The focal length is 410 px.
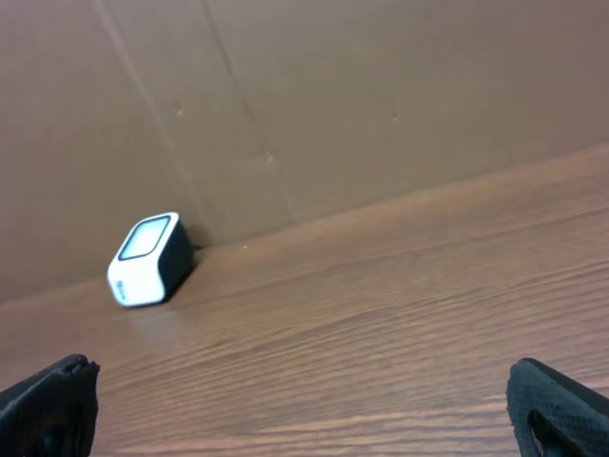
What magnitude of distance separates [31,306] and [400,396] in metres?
0.734

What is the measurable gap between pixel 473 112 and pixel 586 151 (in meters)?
0.158

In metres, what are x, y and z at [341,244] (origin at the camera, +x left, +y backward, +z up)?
(-0.050, -0.552, -0.021)

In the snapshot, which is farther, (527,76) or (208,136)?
(208,136)

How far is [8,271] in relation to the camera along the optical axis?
32.84 inches

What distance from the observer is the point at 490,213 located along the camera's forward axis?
1.588ft

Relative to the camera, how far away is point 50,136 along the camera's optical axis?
2.187ft

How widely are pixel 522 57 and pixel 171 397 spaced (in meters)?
0.564

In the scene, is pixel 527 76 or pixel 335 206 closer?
pixel 527 76

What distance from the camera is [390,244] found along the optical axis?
1.663 feet

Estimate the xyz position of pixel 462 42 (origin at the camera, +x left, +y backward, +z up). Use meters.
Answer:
(-0.200, -0.512, 0.235)

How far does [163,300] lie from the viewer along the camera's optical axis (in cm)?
58.8

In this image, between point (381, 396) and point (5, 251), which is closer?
point (381, 396)

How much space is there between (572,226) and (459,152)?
204mm

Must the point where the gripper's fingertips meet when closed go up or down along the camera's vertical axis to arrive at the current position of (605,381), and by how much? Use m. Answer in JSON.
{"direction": "down", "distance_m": 0.064}

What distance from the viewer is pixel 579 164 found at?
0.513m

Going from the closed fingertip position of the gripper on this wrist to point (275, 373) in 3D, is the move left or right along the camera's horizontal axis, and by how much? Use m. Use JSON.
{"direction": "left", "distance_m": 0.027}

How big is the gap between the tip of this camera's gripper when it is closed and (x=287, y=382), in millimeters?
284

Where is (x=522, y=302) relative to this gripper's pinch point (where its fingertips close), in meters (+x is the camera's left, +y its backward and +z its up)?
(-0.183, -0.249, -0.029)

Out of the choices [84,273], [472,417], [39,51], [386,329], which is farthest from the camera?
[84,273]

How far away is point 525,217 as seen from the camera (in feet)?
1.486

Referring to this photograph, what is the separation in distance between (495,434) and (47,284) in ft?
2.818

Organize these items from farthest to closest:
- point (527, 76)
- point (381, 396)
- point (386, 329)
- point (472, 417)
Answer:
point (527, 76)
point (386, 329)
point (381, 396)
point (472, 417)

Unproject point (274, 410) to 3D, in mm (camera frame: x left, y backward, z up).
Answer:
(24, -337, -149)

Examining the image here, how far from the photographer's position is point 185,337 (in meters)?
0.483

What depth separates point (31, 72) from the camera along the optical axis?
24.33 inches

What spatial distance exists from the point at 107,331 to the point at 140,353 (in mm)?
111
